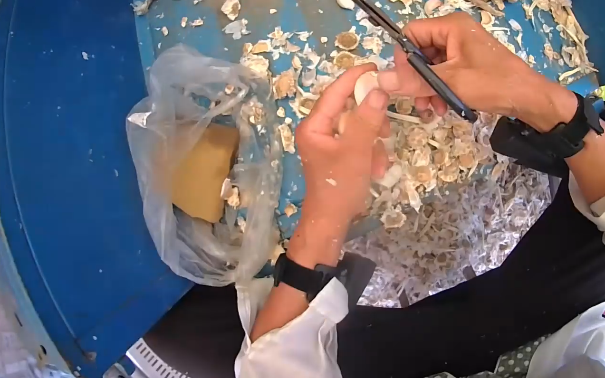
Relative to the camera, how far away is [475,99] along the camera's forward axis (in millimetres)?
162

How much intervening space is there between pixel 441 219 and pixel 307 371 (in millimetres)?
390

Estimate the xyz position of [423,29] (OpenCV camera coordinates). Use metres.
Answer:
(0.087, -0.120, 0.181)

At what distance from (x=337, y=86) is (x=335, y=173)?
70mm

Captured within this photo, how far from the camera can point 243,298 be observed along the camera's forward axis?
269 mm

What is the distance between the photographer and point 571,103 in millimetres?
136

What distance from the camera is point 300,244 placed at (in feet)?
0.78

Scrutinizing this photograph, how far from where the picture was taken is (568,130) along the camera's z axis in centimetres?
14.8

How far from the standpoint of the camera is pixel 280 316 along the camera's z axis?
241 mm

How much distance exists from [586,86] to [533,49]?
0.11 metres

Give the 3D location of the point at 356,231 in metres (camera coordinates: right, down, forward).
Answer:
(0.058, 0.046, 0.313)

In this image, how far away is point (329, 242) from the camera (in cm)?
24.1

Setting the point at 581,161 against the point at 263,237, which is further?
the point at 263,237

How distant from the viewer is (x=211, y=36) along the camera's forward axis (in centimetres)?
31.9

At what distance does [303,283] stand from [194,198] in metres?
0.14

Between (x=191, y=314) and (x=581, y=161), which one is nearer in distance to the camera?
(x=581, y=161)

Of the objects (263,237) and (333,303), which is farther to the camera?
(263,237)

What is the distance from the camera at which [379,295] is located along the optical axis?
2.008 ft

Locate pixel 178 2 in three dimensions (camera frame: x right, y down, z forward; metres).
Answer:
(-0.184, -0.241, 0.315)

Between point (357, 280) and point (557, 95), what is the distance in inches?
9.66

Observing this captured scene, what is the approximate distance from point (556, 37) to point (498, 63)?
258mm
